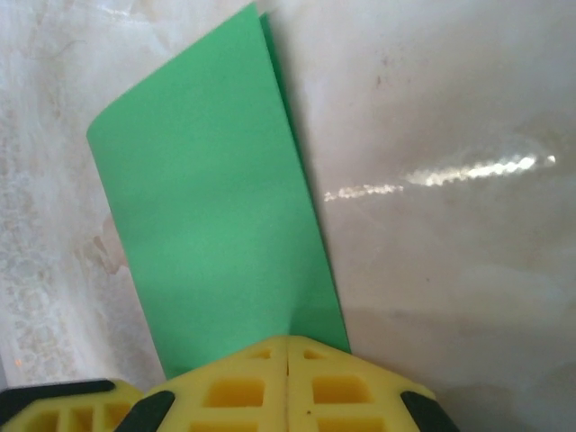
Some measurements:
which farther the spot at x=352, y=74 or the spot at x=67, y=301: the spot at x=67, y=301
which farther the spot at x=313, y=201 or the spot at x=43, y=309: the spot at x=43, y=309
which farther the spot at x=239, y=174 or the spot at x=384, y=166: the spot at x=239, y=174
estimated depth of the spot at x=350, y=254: 8 centimeters
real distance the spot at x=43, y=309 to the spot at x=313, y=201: 29 centimeters
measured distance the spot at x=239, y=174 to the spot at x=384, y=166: 4 centimeters
